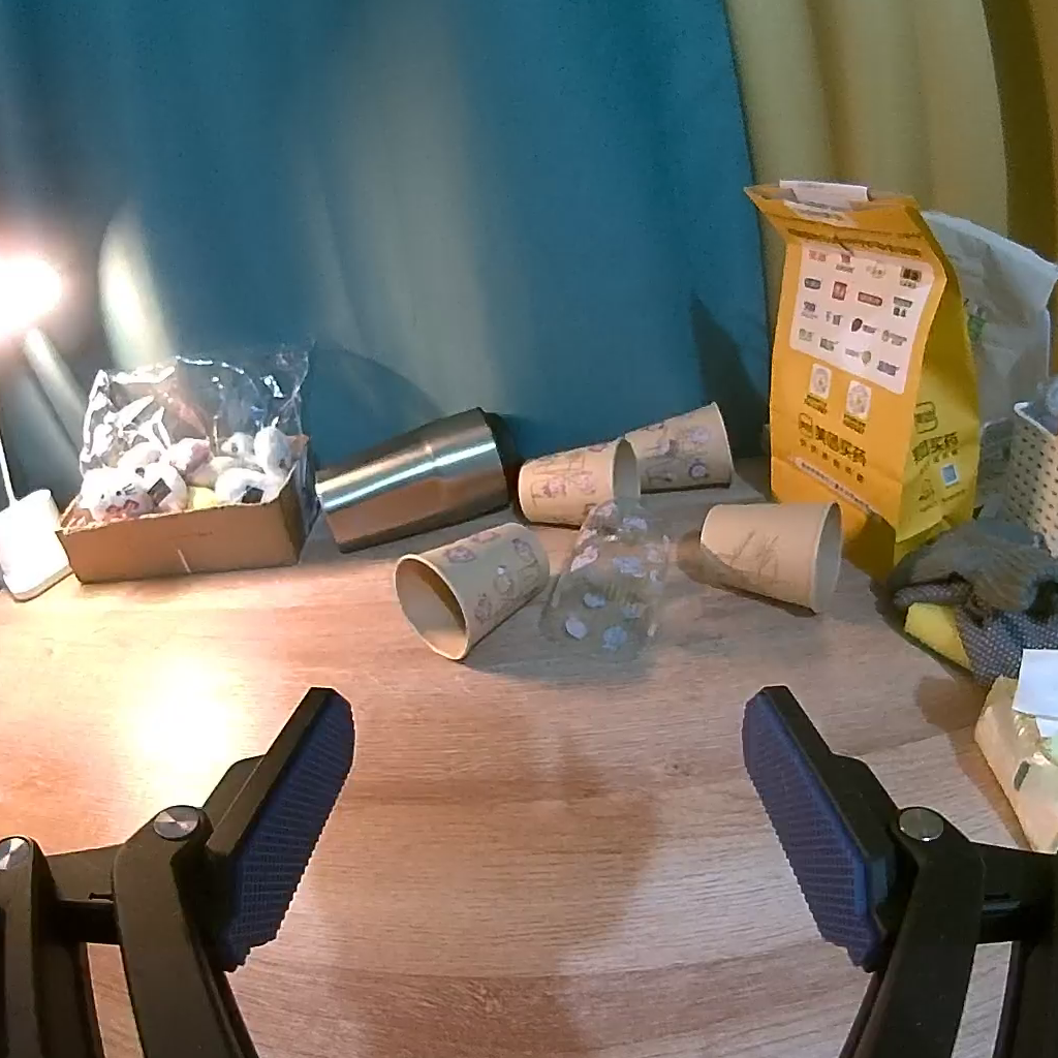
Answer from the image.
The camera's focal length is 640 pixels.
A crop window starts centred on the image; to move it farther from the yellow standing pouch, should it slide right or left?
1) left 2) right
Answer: 1
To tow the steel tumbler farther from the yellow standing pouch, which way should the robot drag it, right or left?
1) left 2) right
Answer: 1
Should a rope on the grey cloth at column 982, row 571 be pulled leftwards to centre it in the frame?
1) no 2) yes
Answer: 2
